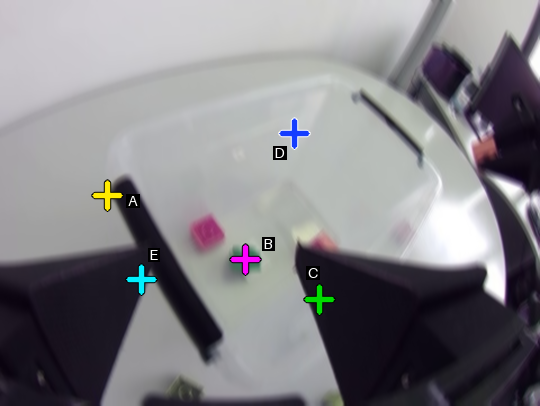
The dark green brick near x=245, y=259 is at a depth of 0.296 m.
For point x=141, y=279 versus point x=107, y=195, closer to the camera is point x=141, y=279.
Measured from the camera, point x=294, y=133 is 0.304 m away.
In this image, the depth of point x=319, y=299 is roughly 0.092 m.
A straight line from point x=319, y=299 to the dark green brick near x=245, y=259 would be 0.212 m long.
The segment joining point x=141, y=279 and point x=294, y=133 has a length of 0.257 m.
